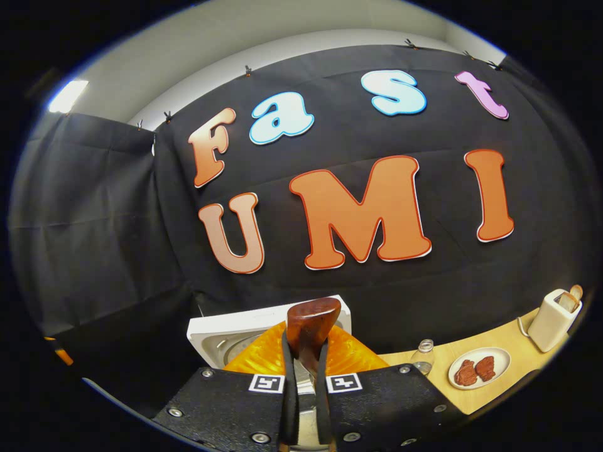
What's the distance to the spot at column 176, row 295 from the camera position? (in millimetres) Estimated at 737 millimeters.
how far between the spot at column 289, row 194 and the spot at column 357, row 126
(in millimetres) 310 millimeters or so.
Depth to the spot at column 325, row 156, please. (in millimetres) Roughly 542 millimeters from the viewpoint.
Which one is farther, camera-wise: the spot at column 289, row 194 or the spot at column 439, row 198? The spot at column 289, row 194 is further.
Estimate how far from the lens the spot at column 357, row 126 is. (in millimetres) About 501 millimeters.
